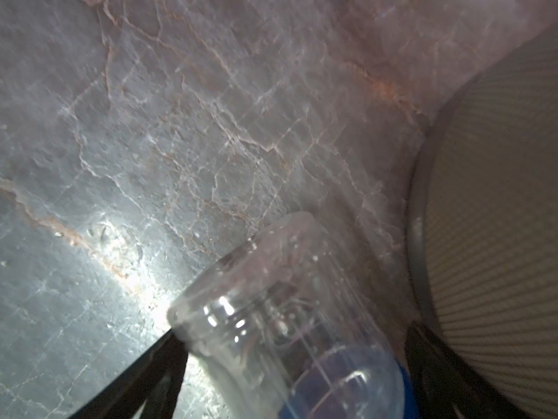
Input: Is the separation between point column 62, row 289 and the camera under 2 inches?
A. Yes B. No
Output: B
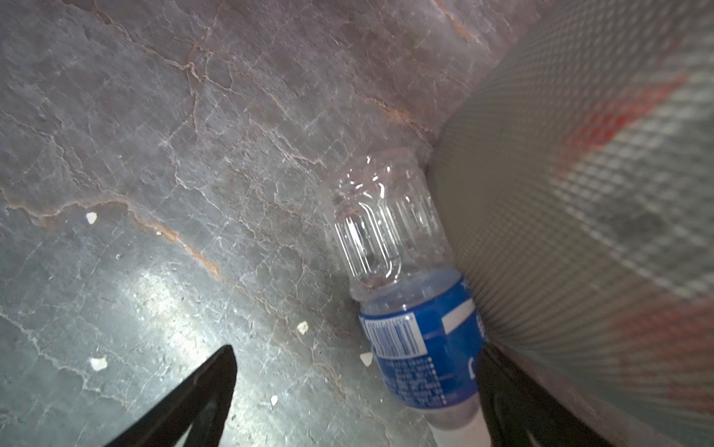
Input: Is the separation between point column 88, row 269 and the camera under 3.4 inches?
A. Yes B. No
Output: B
